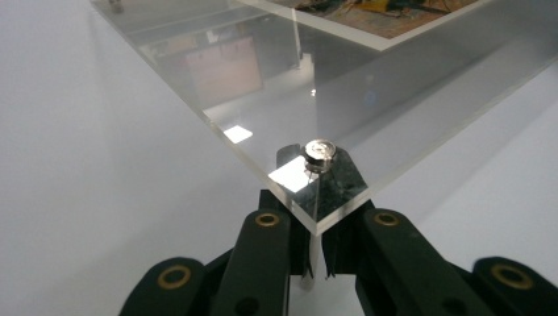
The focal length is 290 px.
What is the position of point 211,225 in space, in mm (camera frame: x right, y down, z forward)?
(-30, 30, 125)

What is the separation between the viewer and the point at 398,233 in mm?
66

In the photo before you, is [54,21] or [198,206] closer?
[198,206]

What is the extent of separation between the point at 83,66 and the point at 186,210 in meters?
0.125

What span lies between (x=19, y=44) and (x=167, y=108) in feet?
0.385

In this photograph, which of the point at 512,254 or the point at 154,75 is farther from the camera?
the point at 154,75

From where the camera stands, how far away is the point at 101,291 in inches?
4.20

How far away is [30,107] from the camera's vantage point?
0.511ft

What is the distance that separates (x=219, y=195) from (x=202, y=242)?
2.3 centimetres

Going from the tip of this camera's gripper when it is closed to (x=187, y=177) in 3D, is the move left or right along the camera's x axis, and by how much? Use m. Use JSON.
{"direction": "left", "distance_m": 0.054}

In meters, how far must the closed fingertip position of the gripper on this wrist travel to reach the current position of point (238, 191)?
0.038

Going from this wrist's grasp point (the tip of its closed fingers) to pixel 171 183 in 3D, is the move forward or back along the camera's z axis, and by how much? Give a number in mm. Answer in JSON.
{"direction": "forward", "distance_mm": 22}

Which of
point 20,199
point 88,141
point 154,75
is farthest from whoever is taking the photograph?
point 154,75

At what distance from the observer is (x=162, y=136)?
15.2 cm

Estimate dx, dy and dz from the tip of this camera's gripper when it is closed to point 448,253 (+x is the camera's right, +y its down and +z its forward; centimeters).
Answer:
(6.6, 3.5, 1.4)

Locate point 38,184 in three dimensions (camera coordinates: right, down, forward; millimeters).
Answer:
(-110, 12, 130)

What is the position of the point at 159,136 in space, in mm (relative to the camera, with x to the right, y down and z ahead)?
(-64, -12, 152)

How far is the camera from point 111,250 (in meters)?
0.116

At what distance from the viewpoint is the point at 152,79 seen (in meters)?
0.177

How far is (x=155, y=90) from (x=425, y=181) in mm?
162

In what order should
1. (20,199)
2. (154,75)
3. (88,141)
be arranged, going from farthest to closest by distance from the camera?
(154,75)
(88,141)
(20,199)

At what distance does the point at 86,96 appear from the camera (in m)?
0.164

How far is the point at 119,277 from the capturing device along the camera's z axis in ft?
0.362

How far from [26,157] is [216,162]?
91 millimetres

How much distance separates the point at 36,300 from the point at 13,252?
0.024 meters

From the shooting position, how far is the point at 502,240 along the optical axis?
0.133m
